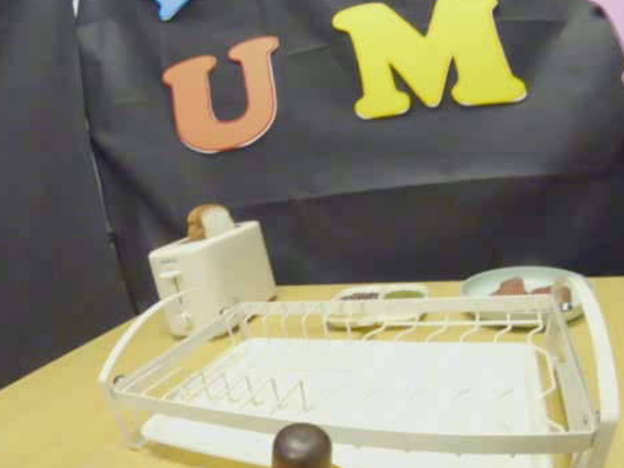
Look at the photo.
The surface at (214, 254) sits 62.6 centimetres from the camera.
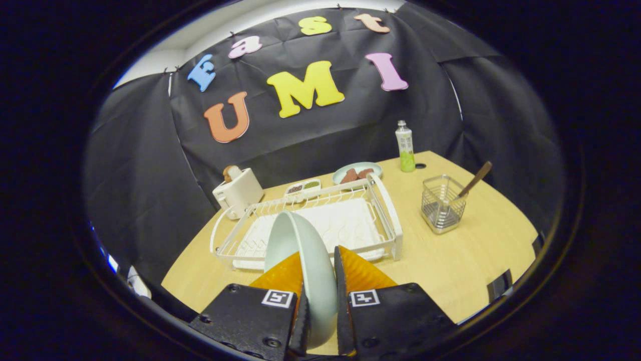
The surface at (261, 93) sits 68.1 centimetres from the camera.
